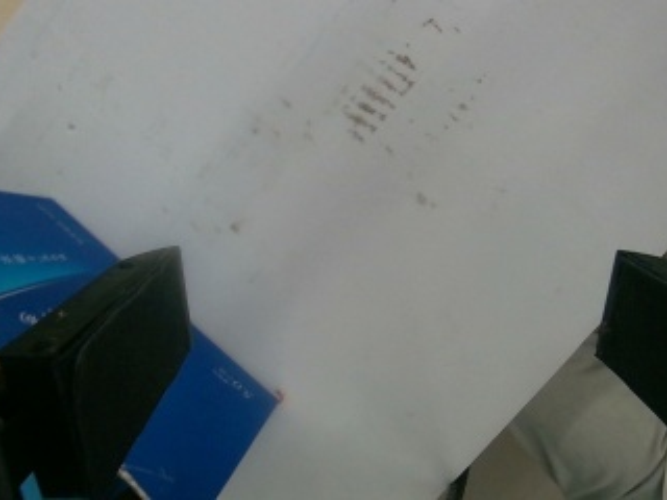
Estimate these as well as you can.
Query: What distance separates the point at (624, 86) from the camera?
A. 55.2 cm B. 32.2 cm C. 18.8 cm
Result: B.
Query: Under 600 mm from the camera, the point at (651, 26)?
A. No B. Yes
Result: B.
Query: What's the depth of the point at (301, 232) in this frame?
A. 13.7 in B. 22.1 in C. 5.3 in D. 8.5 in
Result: A.
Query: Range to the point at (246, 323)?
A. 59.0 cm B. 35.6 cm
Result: B.
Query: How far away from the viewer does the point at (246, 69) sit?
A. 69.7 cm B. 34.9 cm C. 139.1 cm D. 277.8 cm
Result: B.
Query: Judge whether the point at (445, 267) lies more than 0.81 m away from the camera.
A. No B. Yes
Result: A.
